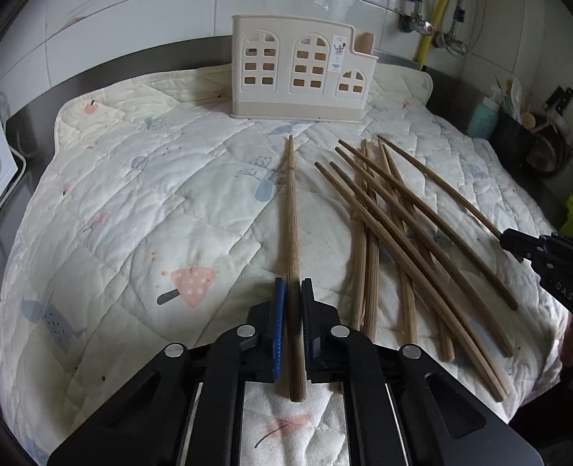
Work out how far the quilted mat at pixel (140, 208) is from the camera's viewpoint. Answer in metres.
around 0.160 metres
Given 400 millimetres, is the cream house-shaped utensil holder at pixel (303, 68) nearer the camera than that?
yes
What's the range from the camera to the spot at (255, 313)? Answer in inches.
around 3.5 inches
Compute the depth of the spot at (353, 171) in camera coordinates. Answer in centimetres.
around 21.1 centimetres
